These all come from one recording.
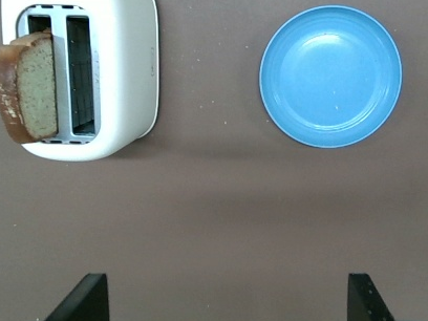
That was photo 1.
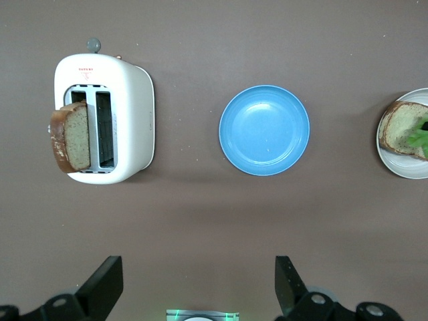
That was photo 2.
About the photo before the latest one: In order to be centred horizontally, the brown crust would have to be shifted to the right.
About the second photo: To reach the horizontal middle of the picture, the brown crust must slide right.
